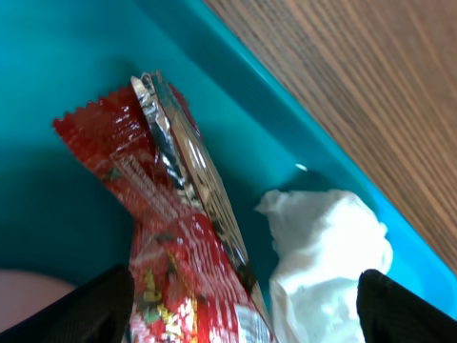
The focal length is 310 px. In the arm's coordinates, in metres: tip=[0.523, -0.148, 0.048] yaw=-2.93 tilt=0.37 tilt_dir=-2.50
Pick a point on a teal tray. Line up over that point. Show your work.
Teal tray: pixel (39, 53)
Spot straight below the gripper: (239, 273)
Offset right in the image ≈ -0.055 m
Offset up in the image ≈ 0.068 m
Image right, in the arm's axes = (cos(yaw), sin(yaw)) = (cos(-2.93), sin(-2.93)) = (-0.978, -0.210)
Image up, in the arm's axes = (-sin(yaw), cos(yaw)) = (0.210, -0.978)
Move = offset right × image right + offset up × image up = -0.055 × (-0.978, -0.210) + 0.068 × (0.210, -0.978) = (0.068, -0.055) m
New position = tip + move = (0.523, -0.148) + (0.068, -0.055) = (0.591, -0.203) m
Distance to move = √(0.068² + (-0.055)²) = 0.087 m
Lined up already (within 0.02 m)? 0.087 ≥ 0.02, so no
